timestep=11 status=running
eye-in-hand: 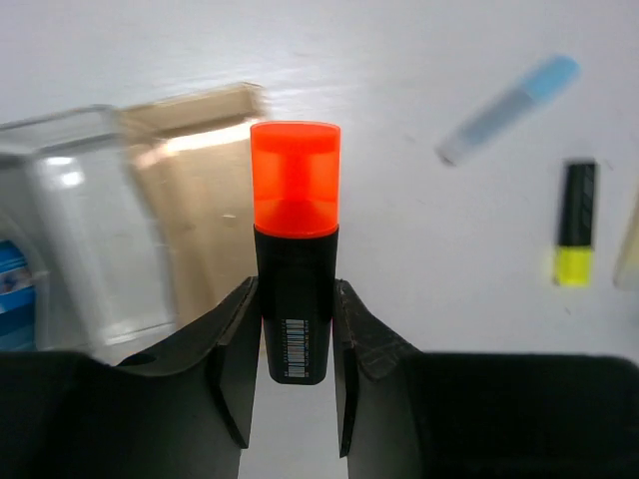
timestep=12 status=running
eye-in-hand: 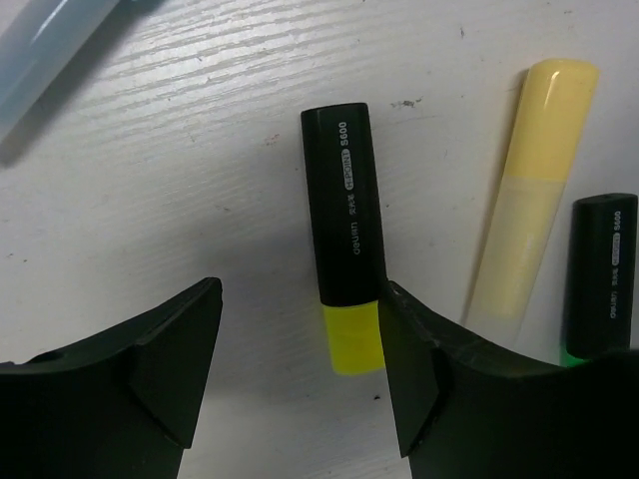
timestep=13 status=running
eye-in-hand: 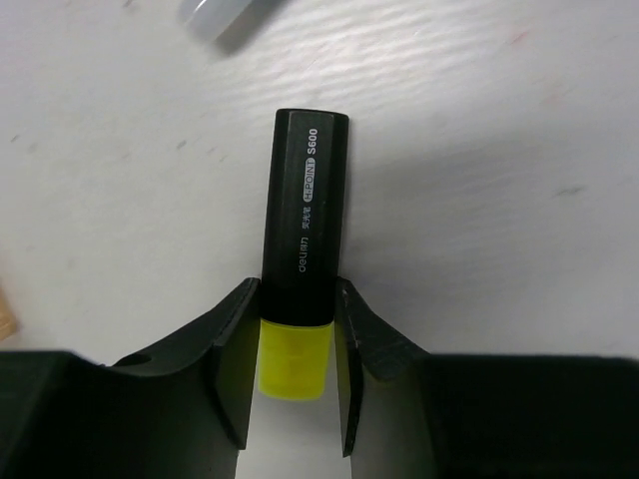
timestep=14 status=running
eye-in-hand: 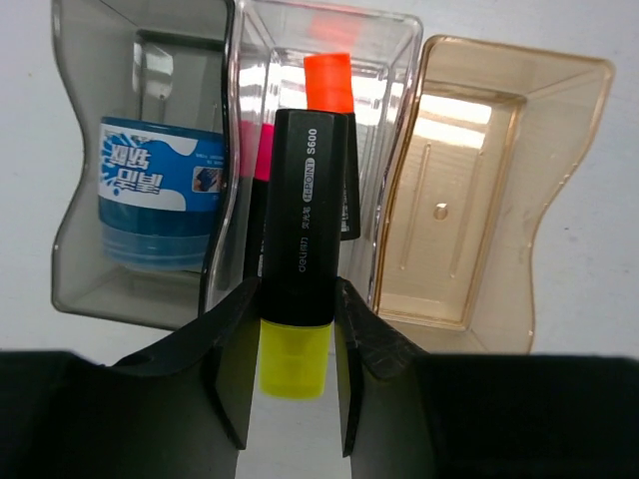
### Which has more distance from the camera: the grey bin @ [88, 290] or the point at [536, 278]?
The point at [536, 278]

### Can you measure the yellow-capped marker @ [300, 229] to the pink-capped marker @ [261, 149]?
Around 102mm

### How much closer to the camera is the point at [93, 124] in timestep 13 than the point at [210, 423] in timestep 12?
30mm

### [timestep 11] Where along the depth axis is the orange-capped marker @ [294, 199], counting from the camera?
Around 115mm

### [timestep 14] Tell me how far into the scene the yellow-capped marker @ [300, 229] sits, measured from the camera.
Around 137mm

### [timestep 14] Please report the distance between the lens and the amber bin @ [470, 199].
Around 240mm

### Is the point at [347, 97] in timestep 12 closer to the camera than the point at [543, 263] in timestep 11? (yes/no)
Yes

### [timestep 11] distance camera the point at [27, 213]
Around 272mm

